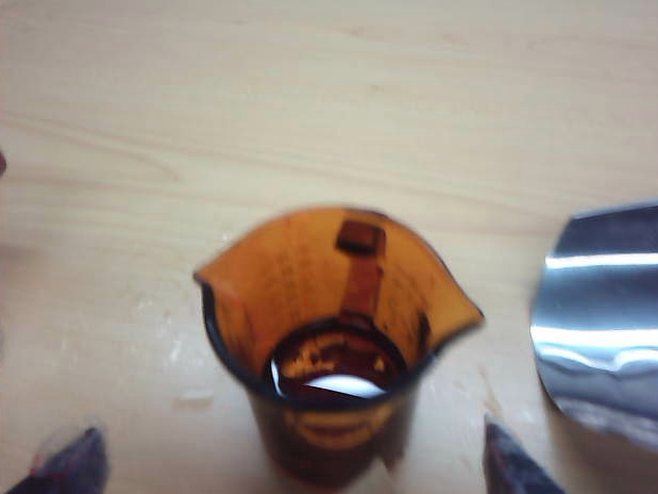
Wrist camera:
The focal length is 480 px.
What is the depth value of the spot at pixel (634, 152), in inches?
10 in

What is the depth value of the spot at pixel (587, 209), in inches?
9 in

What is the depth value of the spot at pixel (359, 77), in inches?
13 in

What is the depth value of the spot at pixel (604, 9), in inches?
15 in

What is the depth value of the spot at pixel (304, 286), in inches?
6 in

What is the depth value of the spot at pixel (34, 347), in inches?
7 in

